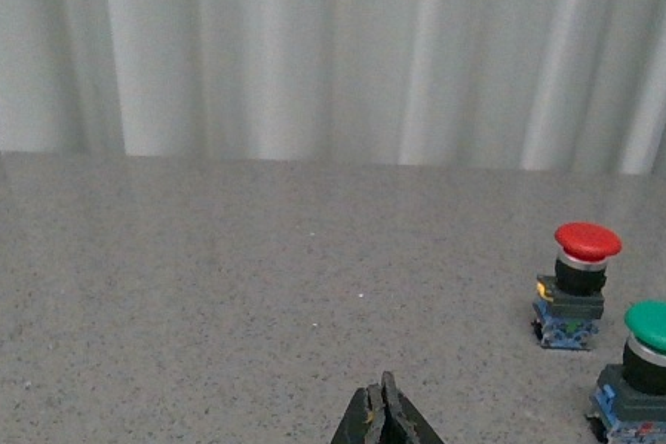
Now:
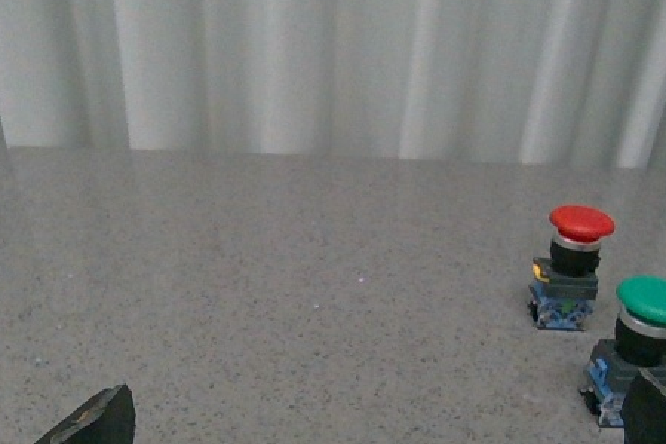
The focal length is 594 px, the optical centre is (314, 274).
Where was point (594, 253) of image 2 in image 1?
[600, 272]
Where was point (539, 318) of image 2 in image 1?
[543, 337]
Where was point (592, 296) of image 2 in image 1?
[598, 315]
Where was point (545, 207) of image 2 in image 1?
[548, 216]
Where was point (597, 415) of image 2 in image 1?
[603, 442]
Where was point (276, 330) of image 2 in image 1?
[273, 350]
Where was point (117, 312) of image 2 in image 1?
[111, 331]
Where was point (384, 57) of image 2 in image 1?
[384, 61]
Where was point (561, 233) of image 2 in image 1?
[567, 252]
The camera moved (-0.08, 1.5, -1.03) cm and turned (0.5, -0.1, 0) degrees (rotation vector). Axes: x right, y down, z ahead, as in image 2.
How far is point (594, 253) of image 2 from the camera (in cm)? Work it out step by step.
Match in image 1: (600, 272)
Lens distortion: small
Without the rotation = (600, 272) rotated by (-0.5, 0.1, 0) degrees = (601, 277)
Shift in y = 277 - 253 = 24 px
Pixels from centre = 277 - 274 = 3 px
Depth = (focal length * move down - pixels from centre * move ahead) / shift = (594 * 1.5 - 3 * (-1.03)) / 24 = (891 - (-3.09)) / 24 = 894.09 / 24 = 37.3 cm
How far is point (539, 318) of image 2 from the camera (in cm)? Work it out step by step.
Match in image 1: (543, 337)
Lens distortion: small
Without the rotation = (543, 337) rotated by (-0.5, 0.1, 0) degrees = (544, 342)
Shift in y = 342 - 318 = 24 px
Pixels from centre = 342 - 274 = 68 px
Depth = (focal length * move down - pixels from centre * move ahead) / shift = (594 * 1.5 - 68 * (-1.03)) / 24 = (891 - (-70.04)) / 24 = 961.04 / 24 = 40.0 cm
